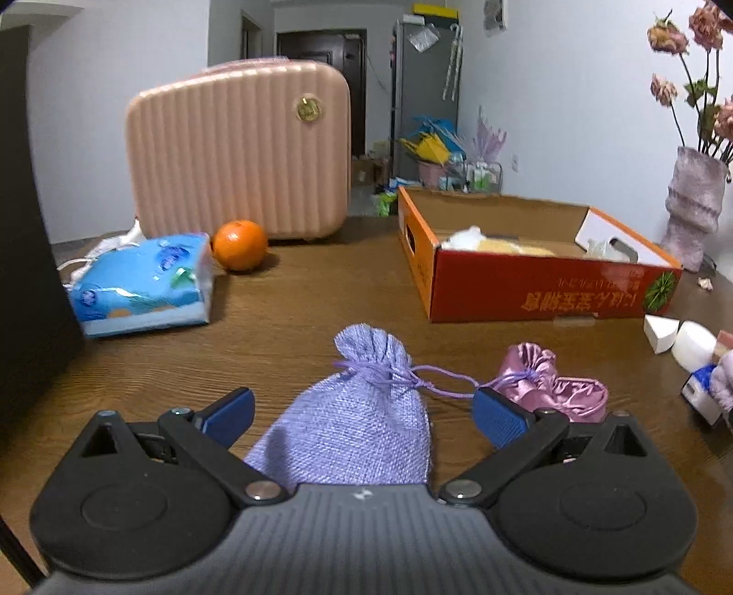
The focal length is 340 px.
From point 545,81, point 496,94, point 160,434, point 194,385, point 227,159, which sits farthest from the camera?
point 496,94

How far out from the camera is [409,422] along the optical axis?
0.171 meters

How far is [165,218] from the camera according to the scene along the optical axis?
0.403 metres

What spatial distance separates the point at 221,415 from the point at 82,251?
0.612 meters

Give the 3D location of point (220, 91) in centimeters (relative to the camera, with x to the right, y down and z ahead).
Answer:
(-17.3, -25.7, 32.5)

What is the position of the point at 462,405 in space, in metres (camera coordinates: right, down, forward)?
(0.066, 0.067, 0.219)

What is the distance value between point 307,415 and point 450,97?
122.44 inches

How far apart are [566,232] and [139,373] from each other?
606 mm

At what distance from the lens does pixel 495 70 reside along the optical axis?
5.674 ft

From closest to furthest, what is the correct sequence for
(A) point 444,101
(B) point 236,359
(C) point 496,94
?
1. (B) point 236,359
2. (C) point 496,94
3. (A) point 444,101

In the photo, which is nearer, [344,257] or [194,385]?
[194,385]

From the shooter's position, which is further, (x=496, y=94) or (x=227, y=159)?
(x=496, y=94)

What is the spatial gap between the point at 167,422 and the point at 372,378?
118mm

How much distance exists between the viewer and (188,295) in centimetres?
26.8

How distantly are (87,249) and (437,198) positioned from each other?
2.035 feet

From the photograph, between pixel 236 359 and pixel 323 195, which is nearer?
pixel 236 359

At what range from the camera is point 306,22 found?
3.312 metres

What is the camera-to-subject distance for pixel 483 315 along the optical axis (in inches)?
11.71

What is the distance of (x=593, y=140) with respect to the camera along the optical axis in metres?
0.986

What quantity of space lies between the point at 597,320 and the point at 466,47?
2858 mm

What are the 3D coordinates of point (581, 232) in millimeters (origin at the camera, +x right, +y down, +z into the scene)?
(364, -125, 484)

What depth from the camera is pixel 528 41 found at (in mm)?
1255

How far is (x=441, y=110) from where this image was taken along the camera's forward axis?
102.12 inches
